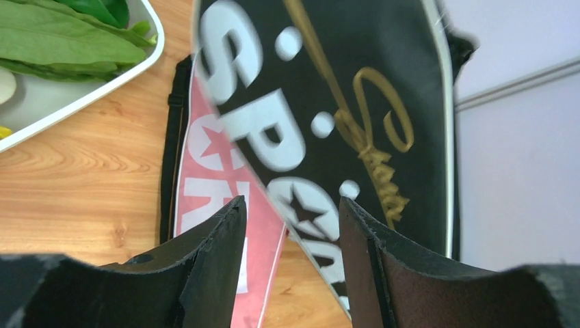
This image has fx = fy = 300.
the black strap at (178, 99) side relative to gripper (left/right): left
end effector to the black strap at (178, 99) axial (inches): 11.5
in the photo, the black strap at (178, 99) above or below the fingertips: above
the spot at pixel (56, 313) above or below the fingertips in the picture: below
